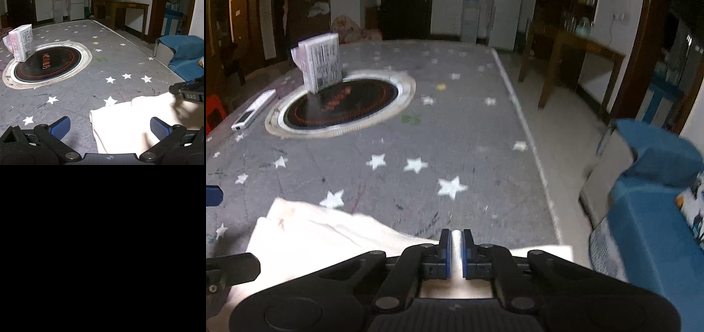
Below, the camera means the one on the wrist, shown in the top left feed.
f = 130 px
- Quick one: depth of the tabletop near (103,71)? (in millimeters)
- 348mm.
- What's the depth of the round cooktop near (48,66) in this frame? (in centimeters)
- 38.4cm.
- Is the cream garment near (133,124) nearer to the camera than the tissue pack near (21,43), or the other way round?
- The cream garment.
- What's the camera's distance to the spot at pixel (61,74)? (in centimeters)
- 34.7cm.
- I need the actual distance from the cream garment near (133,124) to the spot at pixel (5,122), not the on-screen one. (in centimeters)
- 25.2cm.
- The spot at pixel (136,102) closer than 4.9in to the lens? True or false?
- False.
